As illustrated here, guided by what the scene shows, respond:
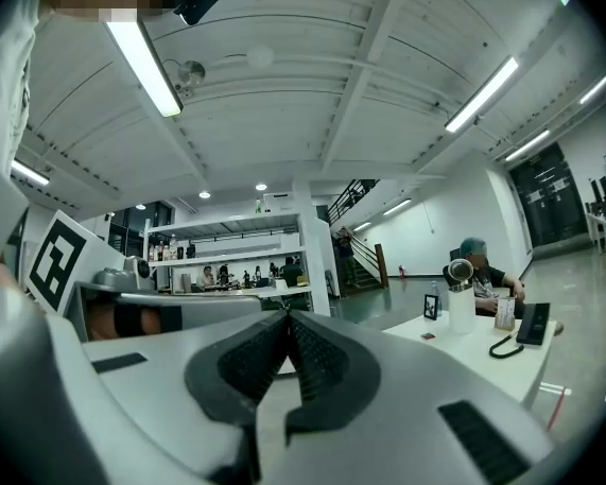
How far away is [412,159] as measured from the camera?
2645mm

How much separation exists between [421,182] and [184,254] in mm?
5423

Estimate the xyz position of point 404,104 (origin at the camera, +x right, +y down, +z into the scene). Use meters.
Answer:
(1.301, -1.680, 1.415)

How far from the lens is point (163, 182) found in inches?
80.97

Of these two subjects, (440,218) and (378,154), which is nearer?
(378,154)

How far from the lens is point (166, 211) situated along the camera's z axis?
593.2cm

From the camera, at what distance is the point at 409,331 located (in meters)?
0.777

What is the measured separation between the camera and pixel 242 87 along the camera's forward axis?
3.504 ft

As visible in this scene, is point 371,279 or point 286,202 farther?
point 371,279

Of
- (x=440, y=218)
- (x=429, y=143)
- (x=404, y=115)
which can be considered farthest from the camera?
(x=440, y=218)

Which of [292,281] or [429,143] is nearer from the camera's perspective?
[292,281]

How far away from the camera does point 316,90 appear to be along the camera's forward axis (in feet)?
4.083

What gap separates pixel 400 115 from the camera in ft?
5.219

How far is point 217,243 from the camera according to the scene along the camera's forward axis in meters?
6.774

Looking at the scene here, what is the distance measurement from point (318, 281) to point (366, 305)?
168.2 cm

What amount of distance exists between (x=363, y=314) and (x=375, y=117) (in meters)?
3.036

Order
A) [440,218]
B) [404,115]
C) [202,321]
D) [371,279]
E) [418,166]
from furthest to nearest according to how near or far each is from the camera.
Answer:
[371,279], [440,218], [418,166], [404,115], [202,321]

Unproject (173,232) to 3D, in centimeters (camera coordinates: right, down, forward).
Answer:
(-164.8, -10.6, 168.1)

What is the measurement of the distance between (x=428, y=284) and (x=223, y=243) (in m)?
7.645

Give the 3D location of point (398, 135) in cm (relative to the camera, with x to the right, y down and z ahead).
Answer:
(149.6, -161.8, 198.2)

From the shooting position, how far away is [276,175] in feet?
7.684

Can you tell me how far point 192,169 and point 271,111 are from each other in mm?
1289

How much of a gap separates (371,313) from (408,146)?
9.700 ft
